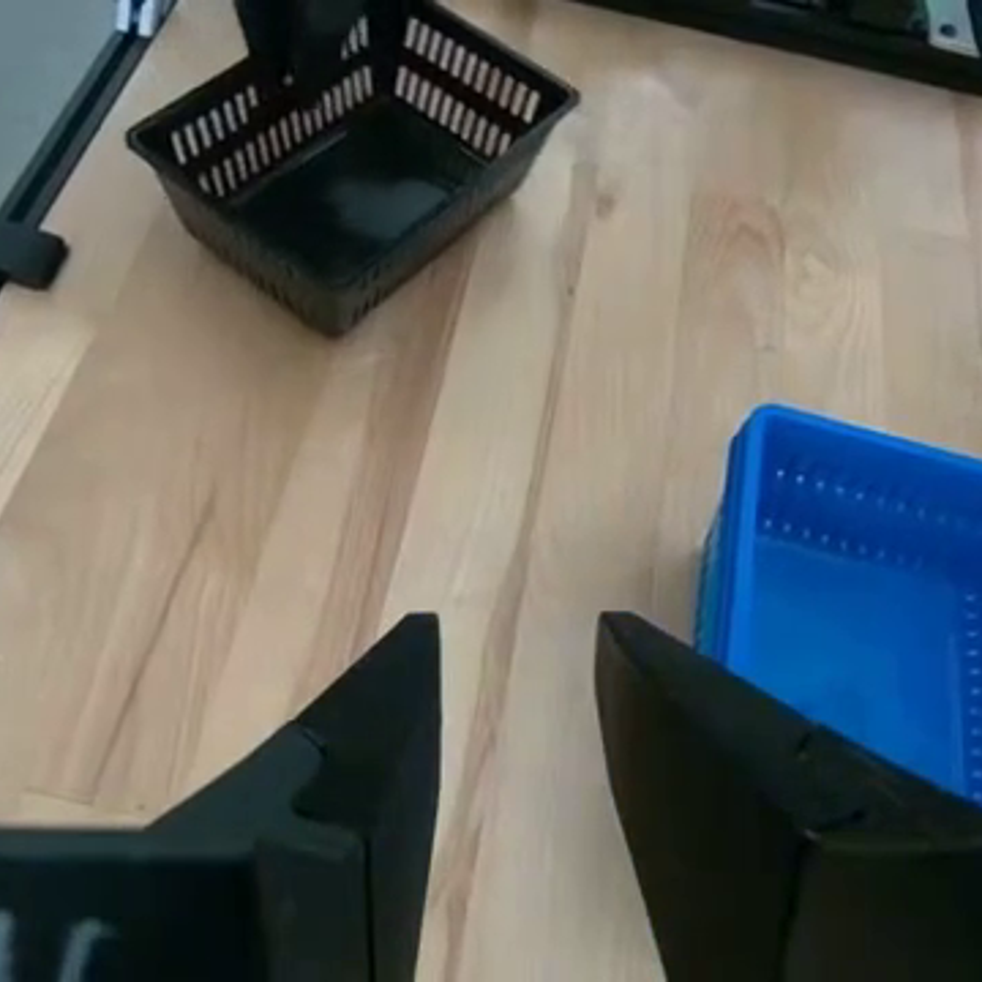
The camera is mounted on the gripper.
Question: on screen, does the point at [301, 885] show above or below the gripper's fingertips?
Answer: below

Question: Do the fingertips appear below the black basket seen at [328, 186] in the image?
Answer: yes

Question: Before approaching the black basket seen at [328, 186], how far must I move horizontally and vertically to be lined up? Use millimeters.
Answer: 59 mm left; 46 mm up

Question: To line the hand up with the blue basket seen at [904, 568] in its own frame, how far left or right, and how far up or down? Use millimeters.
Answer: 160 mm right; 81 mm down

